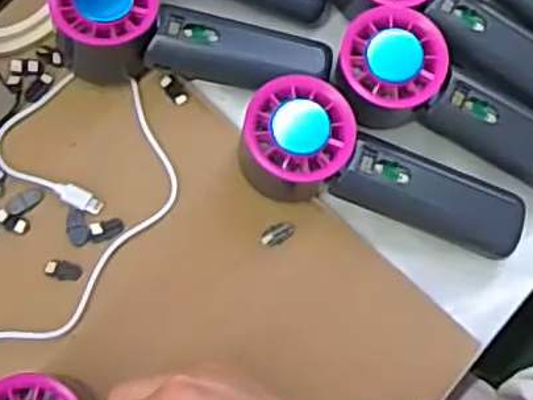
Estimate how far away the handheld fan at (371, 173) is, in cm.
41.9
